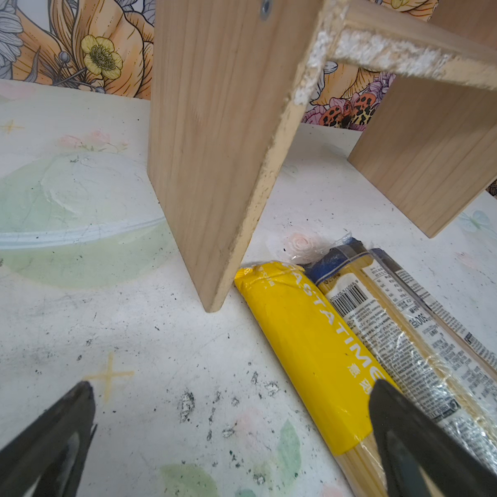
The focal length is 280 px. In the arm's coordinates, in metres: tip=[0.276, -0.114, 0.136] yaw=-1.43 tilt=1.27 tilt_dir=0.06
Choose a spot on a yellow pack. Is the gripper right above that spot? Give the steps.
Yellow pack: at (333, 370)
Where the gripper would land: (181, 469)
Offset right in the image ≈ 0.109 m
Offset up in the image ≈ 0.058 m
Image right, in the arm's axes = (cos(yaw), sin(yaw)) = (cos(-1.43), sin(-1.43)) = (0.140, -0.990)
Image up, in the arm's axes = (-sin(yaw), cos(yaw)) = (0.990, 0.140)
Move = offset right × image right + offset up × image up = 0.109 × (0.140, -0.990) + 0.058 × (0.990, 0.140) = (0.073, -0.100) m
New position = tip + move = (0.276, -0.114) + (0.073, -0.100) = (0.349, -0.214) m
Distance to move = √(0.073² + (-0.100)²) = 0.124 m
Lined up (within 0.02 m)? 0.124 ≥ 0.02, so no
